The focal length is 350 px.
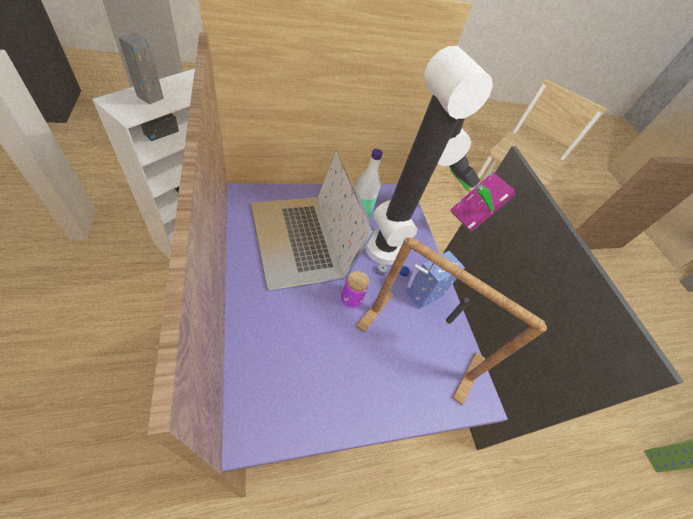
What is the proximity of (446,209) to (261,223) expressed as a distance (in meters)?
1.84

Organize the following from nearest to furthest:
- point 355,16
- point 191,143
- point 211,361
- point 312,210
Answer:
point 191,143 → point 211,361 → point 355,16 → point 312,210

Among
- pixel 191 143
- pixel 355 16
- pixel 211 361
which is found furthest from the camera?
pixel 355 16

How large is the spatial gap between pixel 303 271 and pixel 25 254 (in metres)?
1.77

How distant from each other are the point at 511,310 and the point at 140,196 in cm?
166.3

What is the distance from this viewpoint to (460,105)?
0.71m

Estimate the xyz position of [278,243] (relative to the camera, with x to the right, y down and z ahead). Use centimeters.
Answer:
(-21.4, -5.0, 110.7)

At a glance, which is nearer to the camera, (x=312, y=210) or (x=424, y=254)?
(x=424, y=254)

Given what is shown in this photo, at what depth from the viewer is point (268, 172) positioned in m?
1.34

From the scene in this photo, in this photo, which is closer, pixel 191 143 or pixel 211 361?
pixel 191 143

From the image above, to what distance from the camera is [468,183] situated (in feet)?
3.38

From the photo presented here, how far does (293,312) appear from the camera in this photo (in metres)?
0.99

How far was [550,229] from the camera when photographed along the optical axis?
3.908 ft

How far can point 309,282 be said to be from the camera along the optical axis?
1042 millimetres

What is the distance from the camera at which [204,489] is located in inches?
55.47

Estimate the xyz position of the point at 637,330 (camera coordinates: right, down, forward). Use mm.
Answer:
(770, 189, 931)

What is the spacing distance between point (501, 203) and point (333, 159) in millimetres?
551

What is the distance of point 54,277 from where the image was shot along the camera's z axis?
1.82m

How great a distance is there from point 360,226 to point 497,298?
40.9 cm

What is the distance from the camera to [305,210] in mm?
1209

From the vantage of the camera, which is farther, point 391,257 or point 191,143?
point 391,257

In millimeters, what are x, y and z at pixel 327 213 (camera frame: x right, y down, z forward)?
(-65, -156, 1179)

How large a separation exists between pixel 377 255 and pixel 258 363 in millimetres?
482
